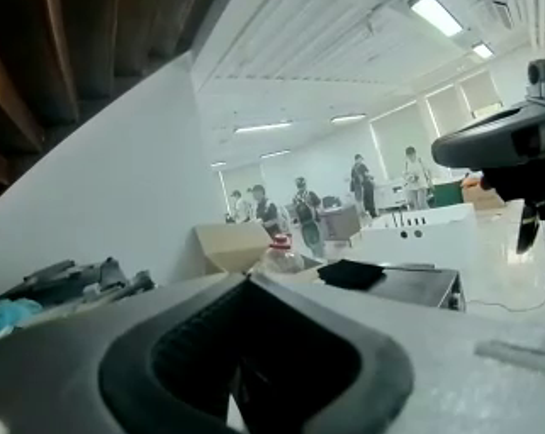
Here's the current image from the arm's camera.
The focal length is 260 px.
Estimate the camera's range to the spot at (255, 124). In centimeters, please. Approx. 409.9 cm.
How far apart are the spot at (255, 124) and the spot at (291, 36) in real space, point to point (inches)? Approx. 83.7 in.
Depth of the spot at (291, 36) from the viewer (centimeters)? Approx. 203.7 cm.
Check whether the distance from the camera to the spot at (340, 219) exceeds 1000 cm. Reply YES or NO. NO.
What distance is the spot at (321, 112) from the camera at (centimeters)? Approx. 451.7 cm.
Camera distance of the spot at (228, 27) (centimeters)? Approx. 136.5 cm.
